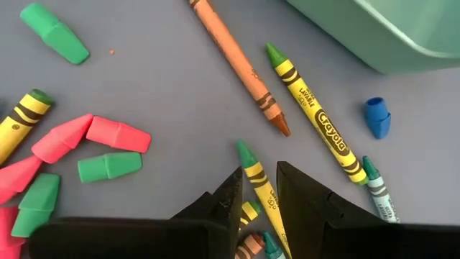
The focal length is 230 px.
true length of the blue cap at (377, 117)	2.4 centimeters.
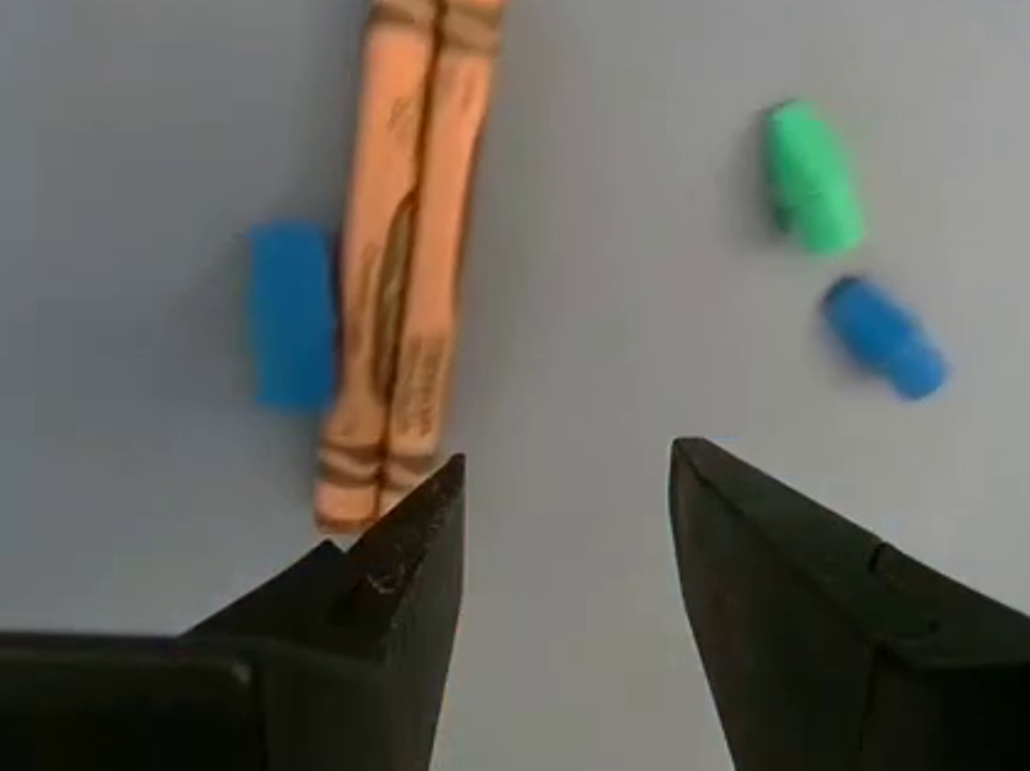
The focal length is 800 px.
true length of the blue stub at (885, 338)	2.8 centimeters.
